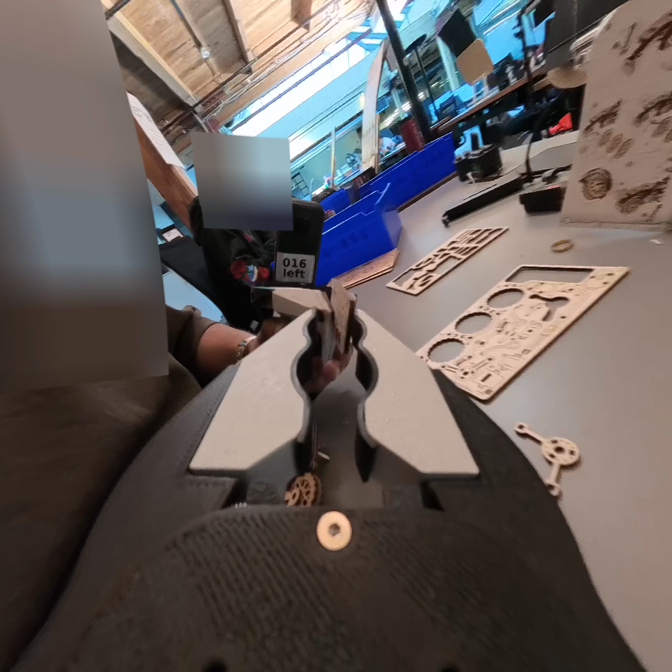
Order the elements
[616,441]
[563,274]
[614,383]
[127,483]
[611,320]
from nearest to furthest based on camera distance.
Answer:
1. [127,483]
2. [616,441]
3. [614,383]
4. [611,320]
5. [563,274]

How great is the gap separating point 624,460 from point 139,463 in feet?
0.656

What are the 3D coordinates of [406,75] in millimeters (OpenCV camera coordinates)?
(348, -1294, 1398)

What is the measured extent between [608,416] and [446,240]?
1.278 ft

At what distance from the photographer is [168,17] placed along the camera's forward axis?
11.343 feet

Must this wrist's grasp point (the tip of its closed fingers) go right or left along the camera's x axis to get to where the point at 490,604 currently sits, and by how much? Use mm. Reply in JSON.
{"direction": "right", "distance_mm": 23}

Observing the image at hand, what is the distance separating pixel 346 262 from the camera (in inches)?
24.33

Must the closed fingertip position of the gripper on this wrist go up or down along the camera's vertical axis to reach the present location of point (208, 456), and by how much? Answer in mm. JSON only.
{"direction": "down", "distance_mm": 43}

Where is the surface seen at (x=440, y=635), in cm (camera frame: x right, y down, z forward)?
(1.4, 4.2, 3.9)

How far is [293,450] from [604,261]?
0.319m

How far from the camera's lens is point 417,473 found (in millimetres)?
63

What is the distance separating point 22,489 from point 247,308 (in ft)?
3.694

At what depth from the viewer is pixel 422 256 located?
482mm

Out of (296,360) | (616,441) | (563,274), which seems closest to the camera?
(296,360)

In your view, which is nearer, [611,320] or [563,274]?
[611,320]

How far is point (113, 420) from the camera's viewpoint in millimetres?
229

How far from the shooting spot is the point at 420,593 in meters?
0.043

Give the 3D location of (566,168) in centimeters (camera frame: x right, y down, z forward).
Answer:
(36.4, -26.6, 44.7)

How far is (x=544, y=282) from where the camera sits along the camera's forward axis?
10.36 inches

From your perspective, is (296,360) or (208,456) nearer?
(208,456)

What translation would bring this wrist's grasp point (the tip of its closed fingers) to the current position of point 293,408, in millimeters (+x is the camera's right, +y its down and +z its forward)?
(-12, 35, -74)

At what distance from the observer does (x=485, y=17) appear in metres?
4.560

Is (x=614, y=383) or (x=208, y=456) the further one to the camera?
(x=614, y=383)

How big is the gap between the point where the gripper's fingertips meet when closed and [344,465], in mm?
135

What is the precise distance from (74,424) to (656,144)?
497 mm

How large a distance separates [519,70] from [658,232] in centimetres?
255.5

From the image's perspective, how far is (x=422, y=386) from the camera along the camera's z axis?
8.6 cm
